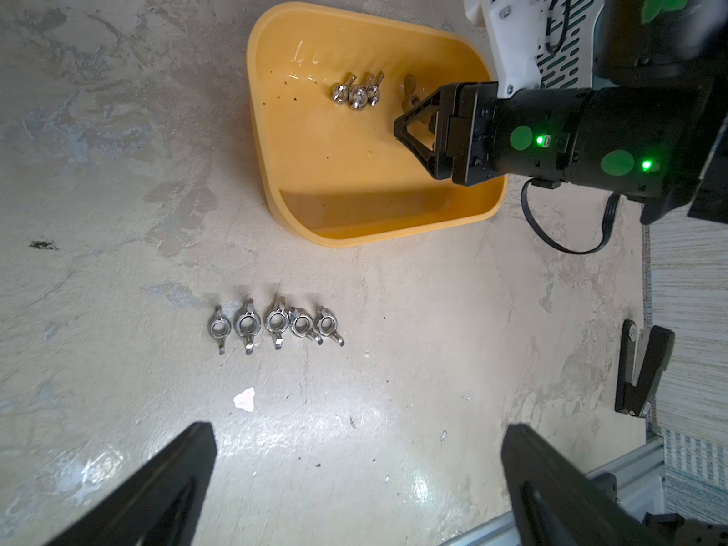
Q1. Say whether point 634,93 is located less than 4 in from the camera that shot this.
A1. No

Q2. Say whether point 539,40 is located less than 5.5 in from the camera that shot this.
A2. No

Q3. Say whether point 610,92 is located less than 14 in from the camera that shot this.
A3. Yes

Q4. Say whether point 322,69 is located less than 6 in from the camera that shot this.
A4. No

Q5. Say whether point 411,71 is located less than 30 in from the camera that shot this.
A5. Yes

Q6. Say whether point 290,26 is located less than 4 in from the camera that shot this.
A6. No

